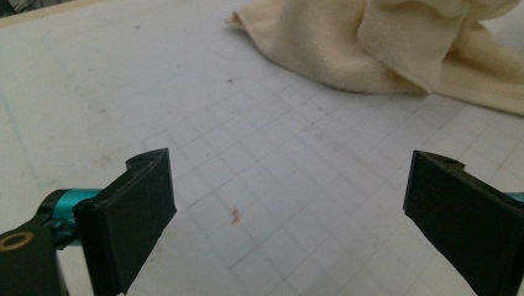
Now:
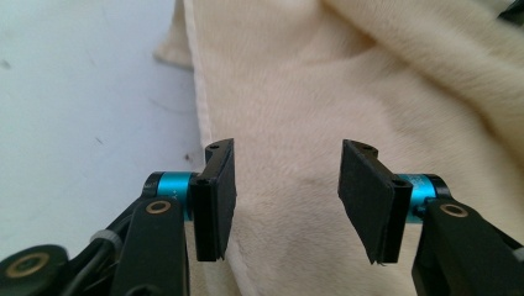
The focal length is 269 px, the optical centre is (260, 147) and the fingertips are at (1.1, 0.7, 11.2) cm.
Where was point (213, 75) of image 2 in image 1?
[265, 41]
